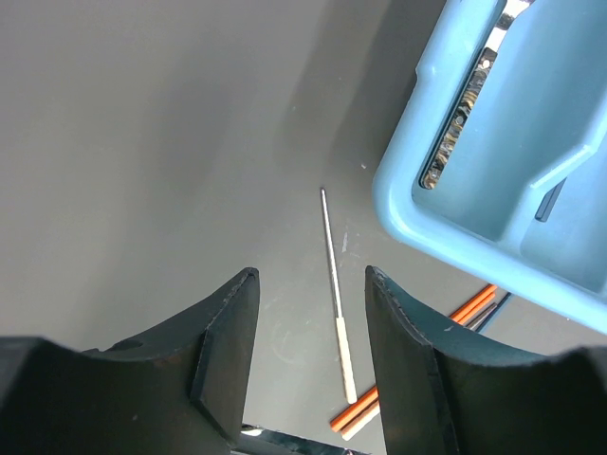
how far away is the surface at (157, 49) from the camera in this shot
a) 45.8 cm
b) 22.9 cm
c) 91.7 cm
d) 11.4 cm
b
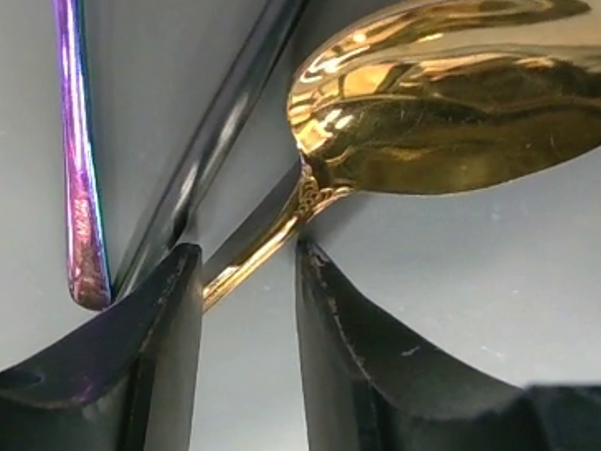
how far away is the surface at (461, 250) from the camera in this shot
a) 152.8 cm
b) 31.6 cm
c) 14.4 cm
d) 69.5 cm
c
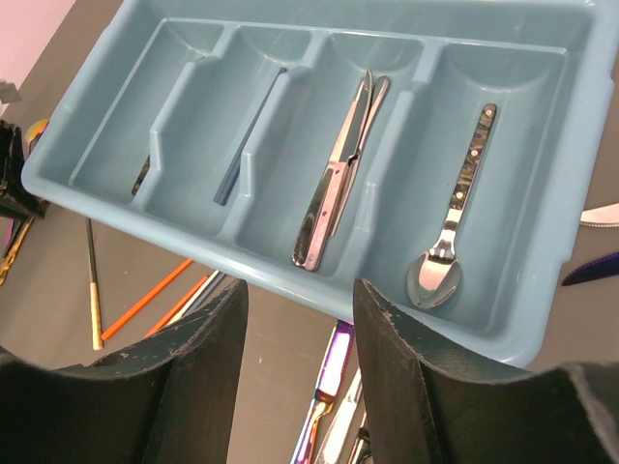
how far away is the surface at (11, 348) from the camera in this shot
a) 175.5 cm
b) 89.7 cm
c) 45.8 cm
c
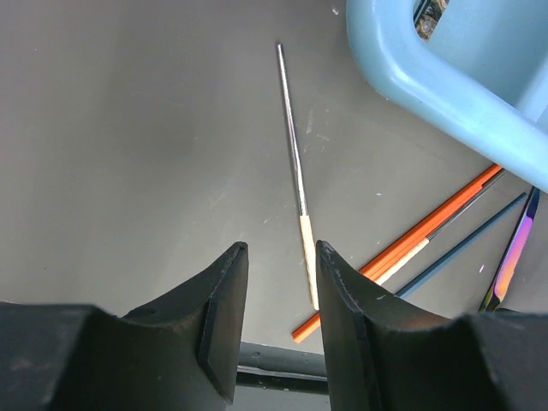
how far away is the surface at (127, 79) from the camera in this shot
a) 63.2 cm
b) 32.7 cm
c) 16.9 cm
c
